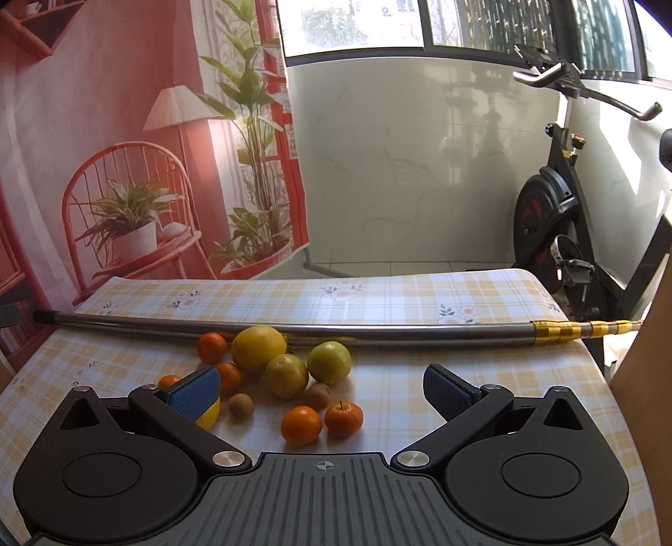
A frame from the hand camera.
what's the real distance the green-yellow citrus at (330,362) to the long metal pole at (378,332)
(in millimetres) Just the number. 77
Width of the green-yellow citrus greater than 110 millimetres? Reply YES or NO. NO
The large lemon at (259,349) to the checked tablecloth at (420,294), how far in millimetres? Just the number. 256
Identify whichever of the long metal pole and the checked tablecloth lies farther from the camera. checked tablecloth
